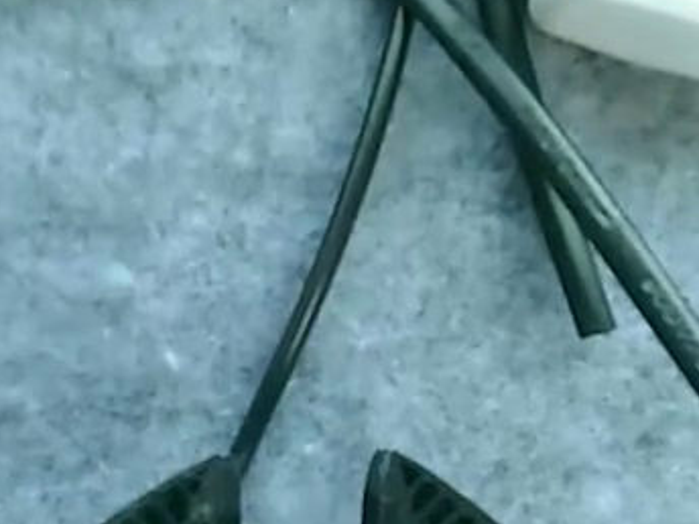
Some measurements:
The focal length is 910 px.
<question>Is point <145, 516> nearer than 5.8 centimetres to the camera or not? Write 1 for yes and 0 for no.</question>
<answer>0</answer>
<question>How far is point <659, 417> to point <250, 222>? No need to be exact. Spell it out.</question>
<answer>seven centimetres</answer>
<question>Point <250, 222> is how far from the camera? No need to be exact. Spell it out.</question>
<answer>thirteen centimetres</answer>
<question>Tell me how far it is between point <667, 55> and point <456, 252>. No need to be exact. Spell it out.</question>
<answer>four centimetres</answer>
<question>Does the gap between the lens and point <106, 204> exceed 20 centimetres? Write 1 for yes and 0 for no.</question>
<answer>0</answer>
